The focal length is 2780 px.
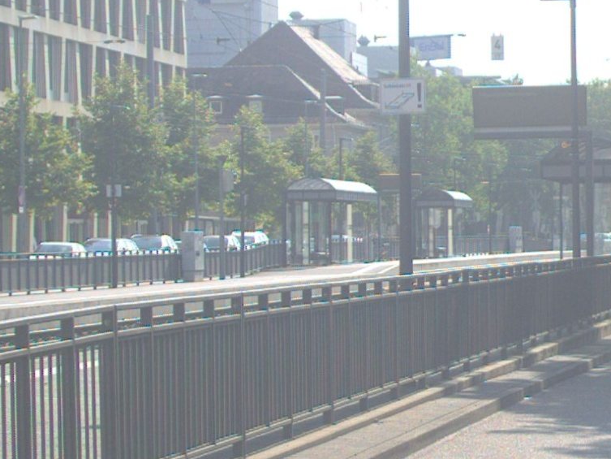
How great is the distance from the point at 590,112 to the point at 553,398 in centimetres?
1612

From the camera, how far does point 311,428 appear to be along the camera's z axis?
17658 mm

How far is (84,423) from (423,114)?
37.0ft

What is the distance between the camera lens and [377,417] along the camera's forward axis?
19645 millimetres

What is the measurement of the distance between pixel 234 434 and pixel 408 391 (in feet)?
23.2

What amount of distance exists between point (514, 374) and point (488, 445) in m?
6.91

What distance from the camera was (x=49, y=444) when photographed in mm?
12096

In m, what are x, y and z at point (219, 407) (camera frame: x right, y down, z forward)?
(-0.47, 0.96, 15.18)

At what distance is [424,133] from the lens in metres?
23.6

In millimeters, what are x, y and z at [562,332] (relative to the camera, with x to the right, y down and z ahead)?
(2924, 1168, 31566)

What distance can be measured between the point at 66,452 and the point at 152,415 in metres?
1.51

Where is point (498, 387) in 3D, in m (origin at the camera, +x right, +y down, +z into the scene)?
(1.72, 1.40, 24.67)

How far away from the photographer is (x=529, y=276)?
28703 millimetres

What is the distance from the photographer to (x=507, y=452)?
1872 centimetres

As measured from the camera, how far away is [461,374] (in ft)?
82.2

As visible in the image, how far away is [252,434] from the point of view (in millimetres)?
15942

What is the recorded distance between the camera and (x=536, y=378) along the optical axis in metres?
26.1
